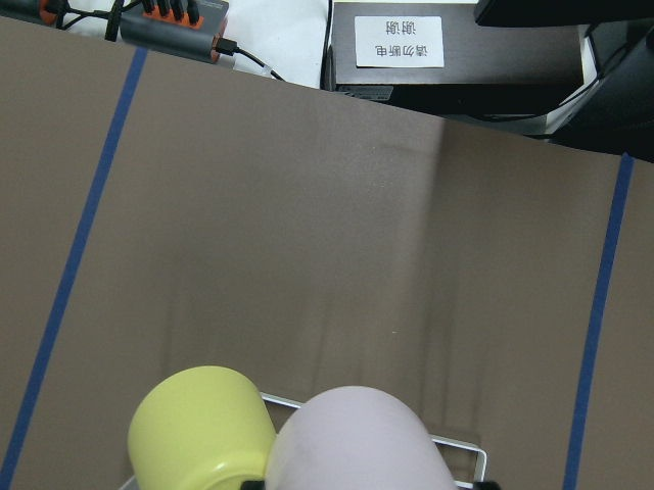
Relative to the camera, pixel [521, 50] sits at a depth of 0.432 m.
The direct distance between pixel [240, 194] and pixel [507, 281] works out to 0.219 m.
Measured from the camera, pixel [634, 271] is 0.372 m away.
Measured from the camera, the farther of pixel [507, 281] and pixel [623, 106] is pixel [623, 106].
